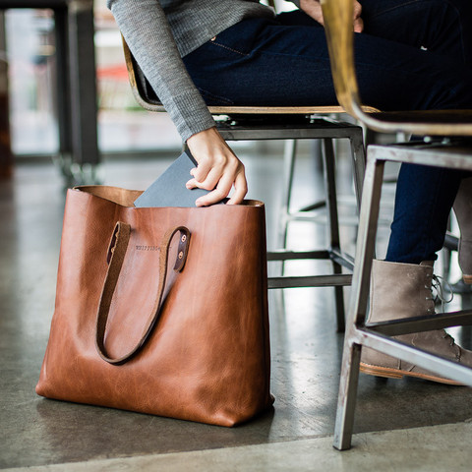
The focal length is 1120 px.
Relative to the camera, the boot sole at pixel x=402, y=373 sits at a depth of 2.04 meters.
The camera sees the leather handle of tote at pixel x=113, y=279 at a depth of 1.88 meters.
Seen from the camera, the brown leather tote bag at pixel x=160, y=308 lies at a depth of 1.84 meters.
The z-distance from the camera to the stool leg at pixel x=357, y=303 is 1.74 meters.
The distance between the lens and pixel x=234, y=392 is 1.82 meters.
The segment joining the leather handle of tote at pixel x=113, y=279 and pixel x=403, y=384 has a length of 0.58 meters.
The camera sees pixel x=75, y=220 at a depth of 1.91 meters.
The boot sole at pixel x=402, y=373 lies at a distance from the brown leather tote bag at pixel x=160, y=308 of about 0.49 meters.
